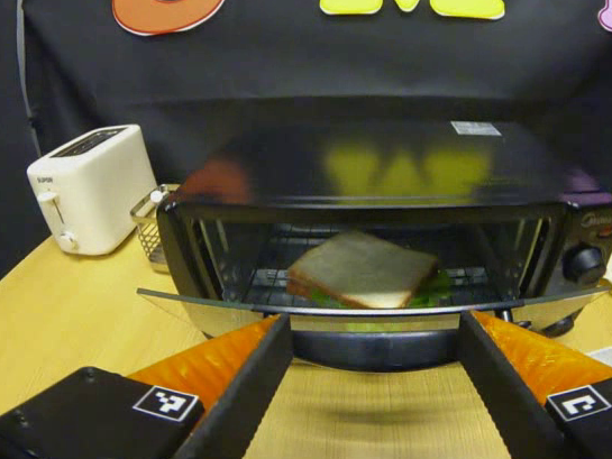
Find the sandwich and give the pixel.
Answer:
(363, 271)

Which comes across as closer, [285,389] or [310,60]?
[285,389]

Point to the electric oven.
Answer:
(384, 228)

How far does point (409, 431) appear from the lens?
0.242 metres

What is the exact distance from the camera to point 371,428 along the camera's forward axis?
9.90 inches

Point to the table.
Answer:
[47,317]

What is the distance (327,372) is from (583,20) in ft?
2.463

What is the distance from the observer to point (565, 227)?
0.187m

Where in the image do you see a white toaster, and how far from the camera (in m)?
(89,187), 0.413 m

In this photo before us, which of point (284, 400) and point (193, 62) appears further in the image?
point (193, 62)

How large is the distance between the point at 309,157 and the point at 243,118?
369 mm

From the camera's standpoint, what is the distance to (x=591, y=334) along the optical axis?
27.4 cm

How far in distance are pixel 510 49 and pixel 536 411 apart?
0.634 m

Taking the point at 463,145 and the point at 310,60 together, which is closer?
the point at 463,145

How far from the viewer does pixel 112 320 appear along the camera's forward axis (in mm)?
366

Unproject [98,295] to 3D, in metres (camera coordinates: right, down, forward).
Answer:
(-0.270, 0.108, 0.400)

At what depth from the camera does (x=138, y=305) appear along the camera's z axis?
1.276ft

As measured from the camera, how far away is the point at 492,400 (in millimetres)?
96

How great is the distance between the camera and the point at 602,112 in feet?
1.589

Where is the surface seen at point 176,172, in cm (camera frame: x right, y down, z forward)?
(-25.7, -11.6, 66.6)

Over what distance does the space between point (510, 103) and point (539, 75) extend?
0.282ft
